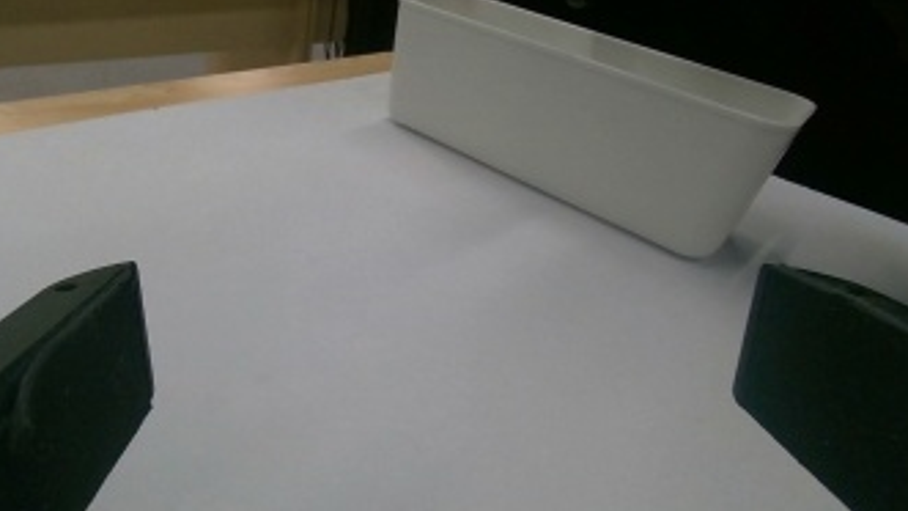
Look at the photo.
how long is the bin actually, not in the image
(A) 36.3 centimetres
(B) 25.9 centimetres
(C) 18.4 centimetres
B
Estimate depth: the bin.
(A) 6.9 centimetres
(B) 21.3 centimetres
(C) 37.4 centimetres
(D) 12.1 centimetres
C
